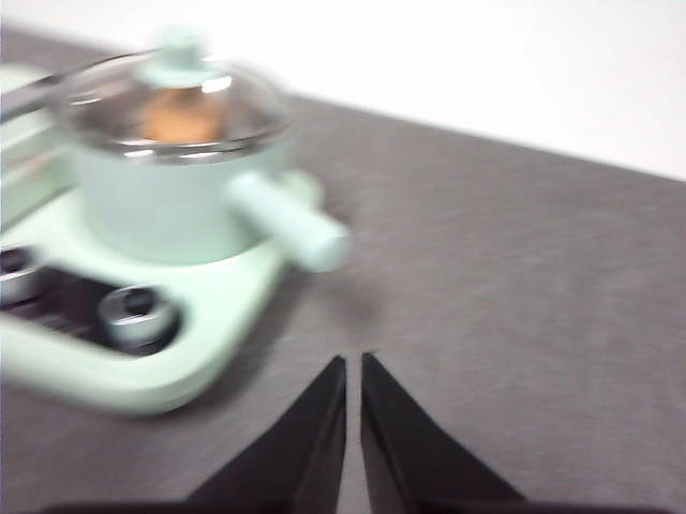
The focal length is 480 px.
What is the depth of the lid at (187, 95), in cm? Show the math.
Physical size ≈ 15.0 cm
Opposite edges: (64, 86), (287, 103)
Apparent size = √((287 - 64)² + (103 - 86)²) = 224 px
Depth = focal length × physical size / apparent size = 480 × 15.0 / 224 = 32.1 cm
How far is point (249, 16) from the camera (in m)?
0.72
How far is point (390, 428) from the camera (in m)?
0.09
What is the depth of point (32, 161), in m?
0.36
